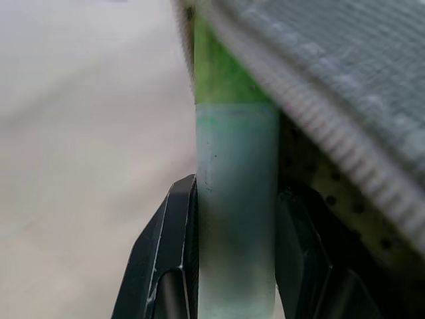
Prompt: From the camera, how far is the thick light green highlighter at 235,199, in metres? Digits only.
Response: 0.077

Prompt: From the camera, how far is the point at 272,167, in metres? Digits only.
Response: 0.077

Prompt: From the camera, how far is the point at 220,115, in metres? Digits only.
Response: 0.074

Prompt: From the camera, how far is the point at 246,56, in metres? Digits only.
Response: 0.060

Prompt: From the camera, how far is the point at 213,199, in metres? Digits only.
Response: 0.078

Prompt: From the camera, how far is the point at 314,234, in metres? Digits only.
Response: 0.061

